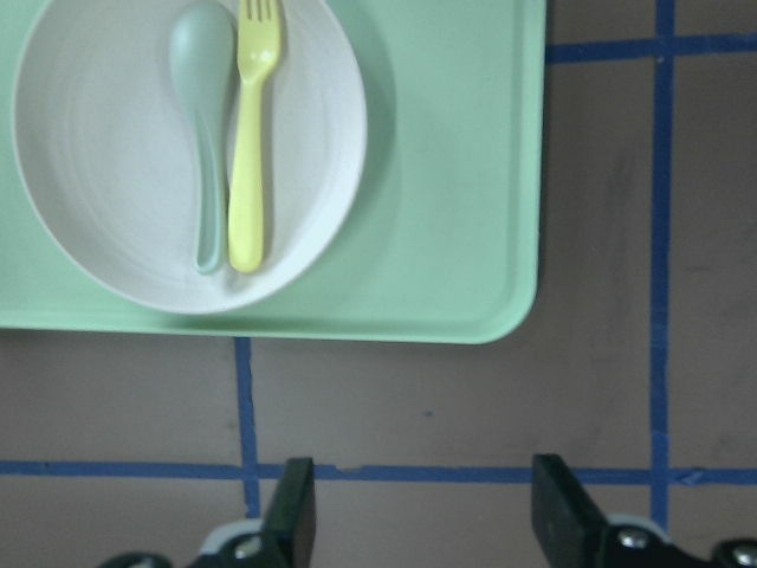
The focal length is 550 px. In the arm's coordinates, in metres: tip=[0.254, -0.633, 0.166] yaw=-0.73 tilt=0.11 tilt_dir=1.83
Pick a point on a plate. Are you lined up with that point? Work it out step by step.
Plate: at (101, 133)
Where the gripper would land: (429, 370)
Offset right in the picture ≈ -0.187 m
Offset up in the picture ≈ 0.143 m
Picture right, in the arm's axes = (cos(yaw), sin(yaw)) = (cos(-0.73), sin(-0.73)) = (0.745, -0.667)
Picture up, in the arm's axes = (-sin(yaw), cos(yaw)) = (0.667, 0.745)
Move = offset right × picture right + offset up × picture up = -0.187 × (0.745, -0.667) + 0.143 × (0.667, 0.745) = (-0.044, 0.231) m
Goal = tip + move = (0.254, -0.633) + (-0.044, 0.231) = (0.210, -0.402) m
Distance to move = √((-0.044)² + 0.231²) = 0.235 m
Lined up (within 0.02 m)? 0.235 ≥ 0.02, so no
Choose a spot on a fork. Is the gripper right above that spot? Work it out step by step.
Fork: at (258, 50)
Where the gripper would land: (429, 370)
Offset right in the picture ≈ -0.089 m
Offset up in the picture ≈ 0.182 m
Picture right, in the arm's axes = (cos(yaw), sin(yaw)) = (cos(-0.73), sin(-0.73)) = (0.745, -0.667)
Picture up, in the arm's axes = (-sin(yaw), cos(yaw)) = (0.667, 0.745)
Move = offset right × picture right + offset up × picture up = -0.089 × (0.745, -0.667) + 0.182 × (0.667, 0.745) = (0.055, 0.195) m
Goal = tip + move = (0.254, -0.633) + (0.055, 0.195) = (0.309, -0.438) m
Distance to move = √(0.055² + 0.195²) = 0.203 m
Lined up (within 0.02 m)? 0.203 ≥ 0.02, so no
